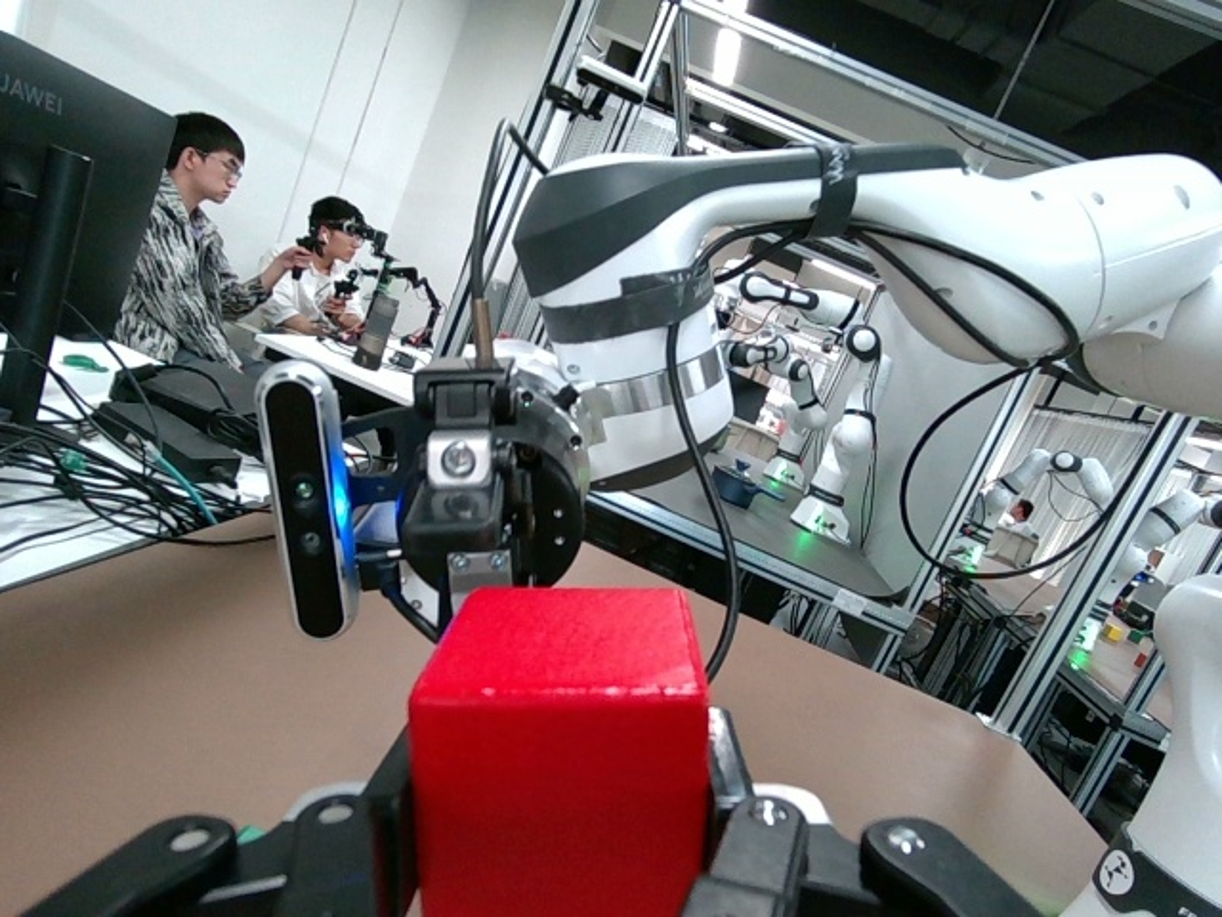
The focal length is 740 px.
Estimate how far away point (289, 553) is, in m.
0.324
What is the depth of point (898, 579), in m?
2.204
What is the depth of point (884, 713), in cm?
117.4
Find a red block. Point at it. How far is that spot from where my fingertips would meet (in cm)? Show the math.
Where the fingertips would meet: at (570, 746), depth ≈ 16.4 cm
Red block: at (558, 767), depth ≈ 11.5 cm
Forward = object depth - fingertip depth = 11.5 - 16.4 = -4.9 cm
Right of the fingertips ≈ 0.1 cm
Down from the fingertips ≈ -1.5 cm
Distance = sqrt(forward^2 + right^2 + down^2) = sqrt((-4.9)^2 + 0.1^2 + (-1.5)^2) = 5.1 cm
